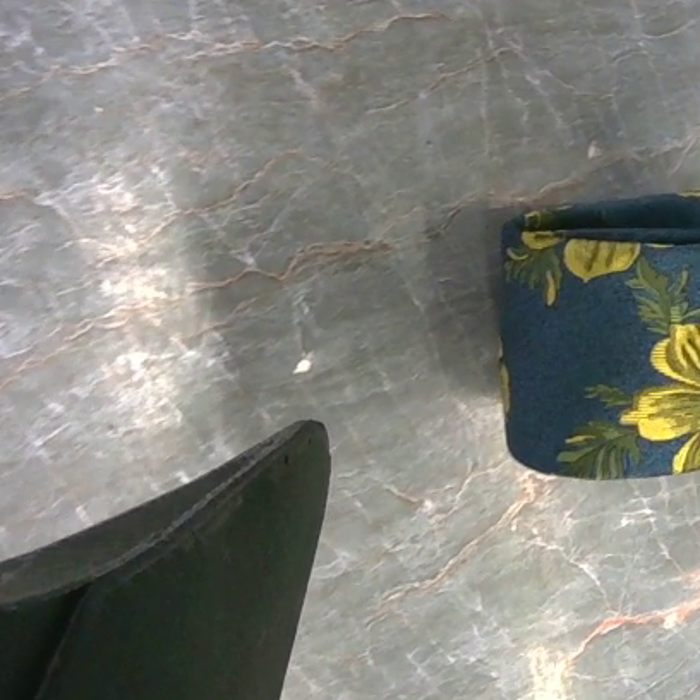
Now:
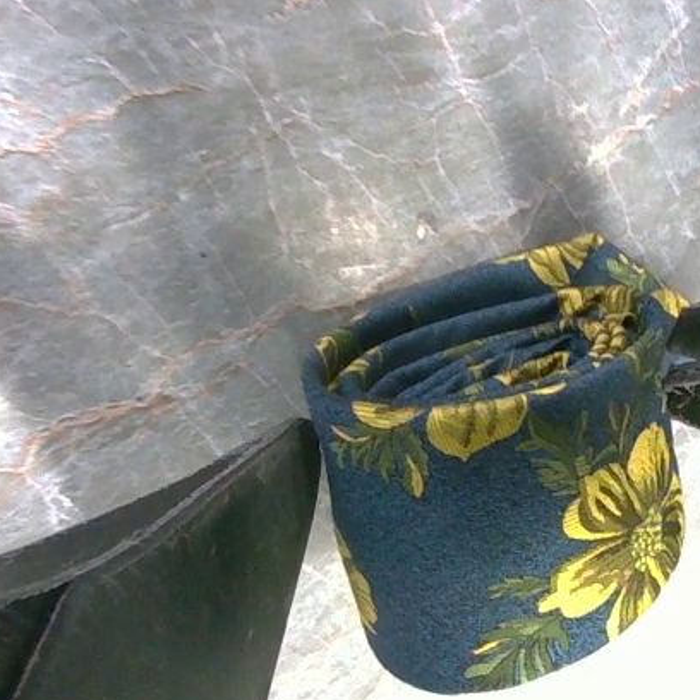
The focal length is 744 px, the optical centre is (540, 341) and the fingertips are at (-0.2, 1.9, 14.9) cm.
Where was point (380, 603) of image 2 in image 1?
[512, 390]
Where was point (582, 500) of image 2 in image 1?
[670, 341]
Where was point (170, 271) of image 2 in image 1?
[403, 151]
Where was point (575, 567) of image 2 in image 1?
[655, 395]
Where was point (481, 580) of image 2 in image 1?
[581, 380]
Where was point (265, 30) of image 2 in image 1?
out of view
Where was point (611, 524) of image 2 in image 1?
[692, 373]
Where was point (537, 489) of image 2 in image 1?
[635, 320]
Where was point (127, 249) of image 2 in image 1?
[377, 128]
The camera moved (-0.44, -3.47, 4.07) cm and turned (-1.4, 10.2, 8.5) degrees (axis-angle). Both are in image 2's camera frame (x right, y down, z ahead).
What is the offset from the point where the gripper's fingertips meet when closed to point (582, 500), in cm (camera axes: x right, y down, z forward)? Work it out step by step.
Match in image 1: (670, 341)
Lens distortion: small
Corrected for the turn = (670, 341) rotated by (1.4, -10.2, -8.5) degrees = (534, 314)
Parallax in y = 314 - 500 = -186 px
Pixels from centre = 314 - 341 = -27 px
Depth = (focal length * move down - pixels from centre * move ahead) / parallax = (744 * (-3.47) - (-27) * 4.07) / (-186) = (-2581.68 - (-109.89)) / (-186) = -2471.79 / (-186) = 13.3 cm
Right of the camera = (x - centre x) * depth / focal length = (582 - 540) * 13.3 / 744 = 0.8 cm
Down from the camera = (y - centre y) * depth / focal length = (500 - 341) * 13.3 / 744 = 2.8 cm
Offset = (right, down, depth) - fingertips = (0.8, 2.8, 13.3) - (-0.2, 1.9, 14.9) = (1.0, 0.9, -1.6) cm
Between the fingers? yes
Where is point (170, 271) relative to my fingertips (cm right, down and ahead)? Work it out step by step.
Match in image 1: (403, 151)
Lens distortion: small
Corrected for the turn = (403, 151) rotated by (1.4, -10.2, -8.5) degrees = (229, 155)
Parallax in y = 155 - 271 = -116 px
Pixels from centre = 155 - 341 = -186 px
Depth = (focal length * move down - pixels from centre * move ahead) / parallax = (744 * (-3.47) - (-186) * 4.07) / (-116) = (-2581.68 - (-757.02)) / (-116) = -1824.66 / (-116) = 15.7 cm
Right of the camera = (x - centre x) * depth / focal length = (170 - 540) * 15.7 / 744 = -7.8 cm
Down from the camera = (y - centre y) * depth / focal length = (271 - 341) * 15.7 / 744 = -1.5 cm
Offset = (right, down, depth) - fingertips = (-7.8, -1.5, 15.7) - (-0.2, 1.9, 14.9) = (-7.6, -3.4, 0.8) cm
Between the fingers? no
